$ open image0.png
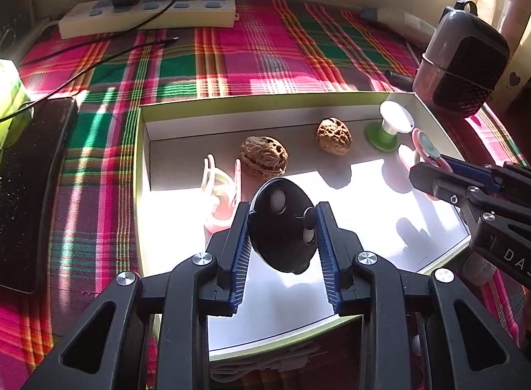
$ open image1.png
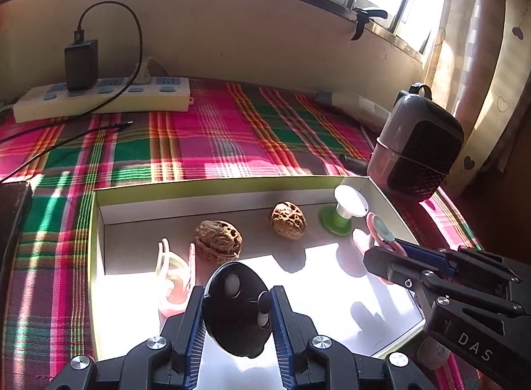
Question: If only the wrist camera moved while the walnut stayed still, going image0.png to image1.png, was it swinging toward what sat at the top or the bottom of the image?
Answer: the top

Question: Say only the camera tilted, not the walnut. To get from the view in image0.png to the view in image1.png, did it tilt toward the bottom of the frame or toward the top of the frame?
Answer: toward the top of the frame

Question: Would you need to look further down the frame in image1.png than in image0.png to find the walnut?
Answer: yes

